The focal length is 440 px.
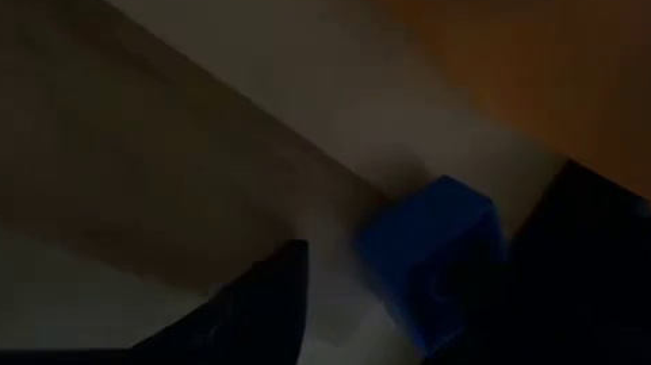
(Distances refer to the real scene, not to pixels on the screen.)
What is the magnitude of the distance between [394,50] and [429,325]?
65 mm

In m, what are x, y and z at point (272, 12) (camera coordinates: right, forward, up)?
(-0.010, 0.085, 0.033)

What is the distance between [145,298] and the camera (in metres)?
0.10

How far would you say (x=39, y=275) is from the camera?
0.09 m

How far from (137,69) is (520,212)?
0.12m

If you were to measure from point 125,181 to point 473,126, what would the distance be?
0.278ft

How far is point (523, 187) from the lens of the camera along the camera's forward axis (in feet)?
0.44

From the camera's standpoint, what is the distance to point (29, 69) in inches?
2.86

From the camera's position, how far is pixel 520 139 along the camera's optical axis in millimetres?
125

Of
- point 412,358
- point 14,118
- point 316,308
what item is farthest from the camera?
point 412,358

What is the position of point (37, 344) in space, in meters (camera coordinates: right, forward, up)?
(-0.058, 0.090, -0.032)

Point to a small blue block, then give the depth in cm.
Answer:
(432, 254), 10.0 cm

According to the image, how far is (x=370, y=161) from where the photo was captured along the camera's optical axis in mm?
106

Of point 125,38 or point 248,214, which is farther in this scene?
point 248,214

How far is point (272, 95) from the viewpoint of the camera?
9.1 centimetres

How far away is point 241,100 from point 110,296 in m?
0.05

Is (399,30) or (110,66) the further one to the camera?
(399,30)

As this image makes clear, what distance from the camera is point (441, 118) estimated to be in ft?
0.36
